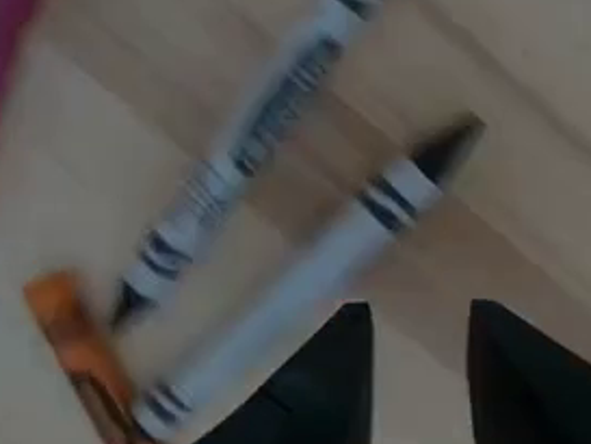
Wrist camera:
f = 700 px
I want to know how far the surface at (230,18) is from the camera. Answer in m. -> The surface at (230,18) sits about 0.132 m away.
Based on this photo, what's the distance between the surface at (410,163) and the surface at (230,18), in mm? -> It's about 43 mm.
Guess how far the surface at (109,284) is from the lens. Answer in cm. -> 15.0 cm from the camera.
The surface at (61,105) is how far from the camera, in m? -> Looks like 0.141 m.
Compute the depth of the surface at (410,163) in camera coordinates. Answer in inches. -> Somewhere near 5.2 in.
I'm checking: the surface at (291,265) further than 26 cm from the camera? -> No.
